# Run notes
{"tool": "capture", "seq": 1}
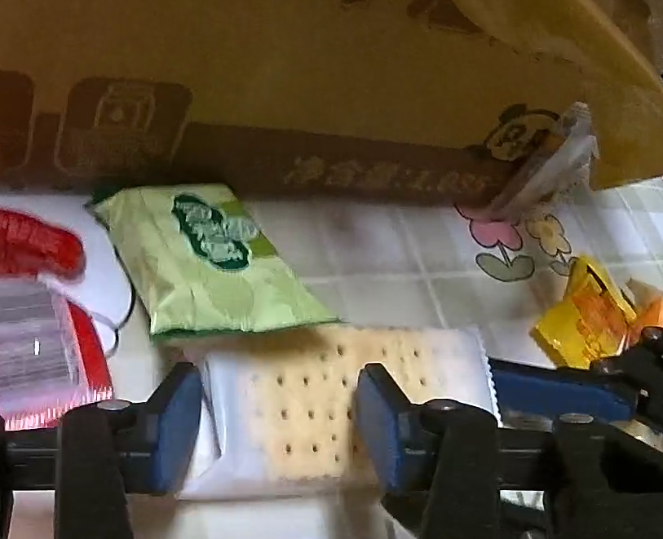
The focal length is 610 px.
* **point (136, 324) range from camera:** 18.0 centimeters
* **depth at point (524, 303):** 26.7 centimeters
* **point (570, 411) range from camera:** 19.7 centimeters
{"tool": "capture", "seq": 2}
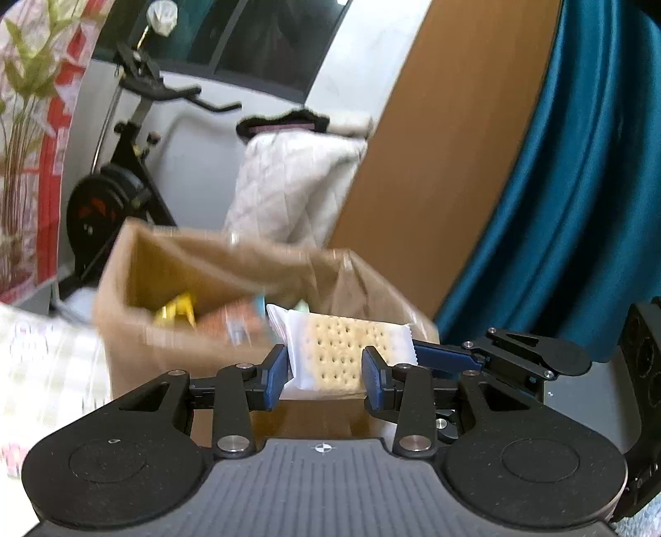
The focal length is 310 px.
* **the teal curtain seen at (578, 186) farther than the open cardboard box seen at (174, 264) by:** 14.5 centimeters
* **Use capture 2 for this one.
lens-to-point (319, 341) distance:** 15.7 centimeters
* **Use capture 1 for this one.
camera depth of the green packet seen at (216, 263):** 16.5 centimeters
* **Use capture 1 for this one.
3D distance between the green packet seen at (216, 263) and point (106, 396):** 4.7 centimeters
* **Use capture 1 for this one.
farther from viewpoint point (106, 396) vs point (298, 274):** point (298, 274)
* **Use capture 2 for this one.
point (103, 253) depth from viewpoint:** 104.9 centimeters
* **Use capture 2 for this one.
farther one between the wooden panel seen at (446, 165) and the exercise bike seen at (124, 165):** the exercise bike
